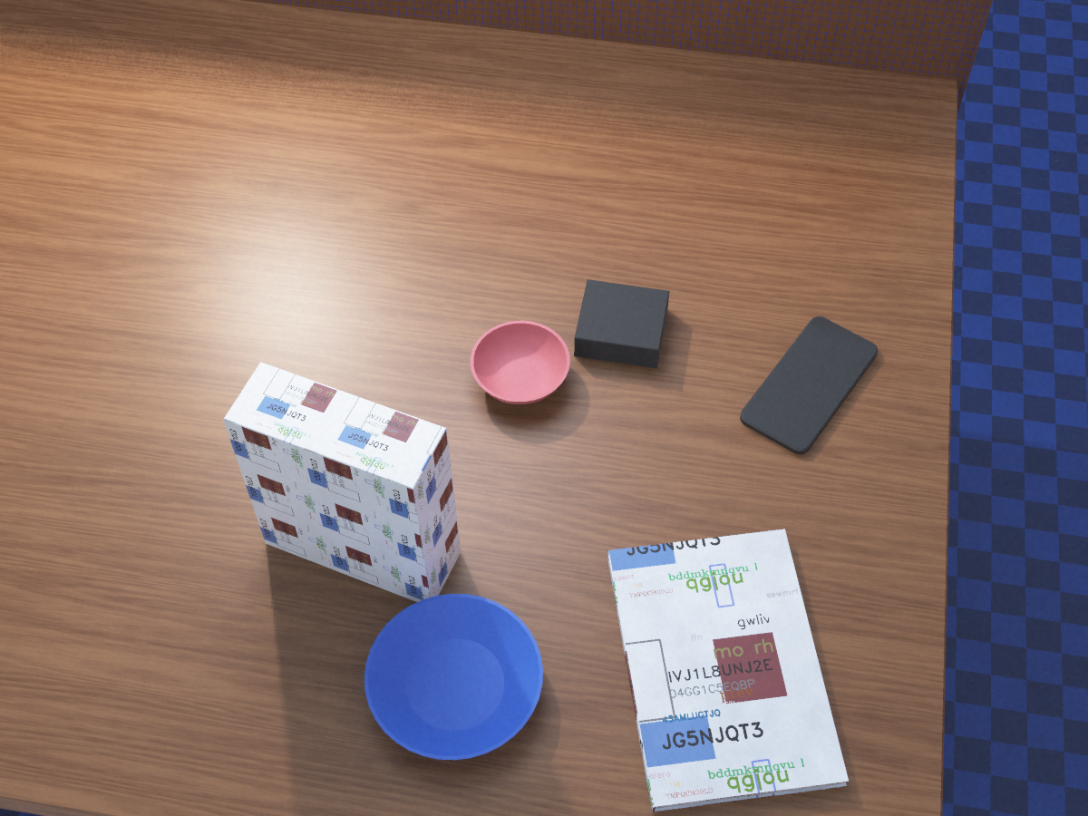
How far away from the viewer does the bowl at (519, 362) sit in cm?
Answer:
141 cm
How far away from the viewer does the box at (347, 481) sit in cm?
Answer:
114 cm
How far away from the viewer does the plate at (453, 676) sit in cm?
Answer:
123 cm
How far away from the viewer does point (417, 193) sit in cm?
Answer:
154 cm
How far away from the viewer does point (292, 597) sit in cm?
Answer:
128 cm
